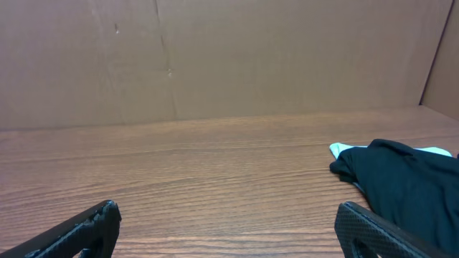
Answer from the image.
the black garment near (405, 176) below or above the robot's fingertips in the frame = above
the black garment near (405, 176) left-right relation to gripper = right
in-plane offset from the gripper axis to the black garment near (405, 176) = 25 cm right; 13 cm down
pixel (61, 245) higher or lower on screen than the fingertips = lower
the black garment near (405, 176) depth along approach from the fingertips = 20 cm
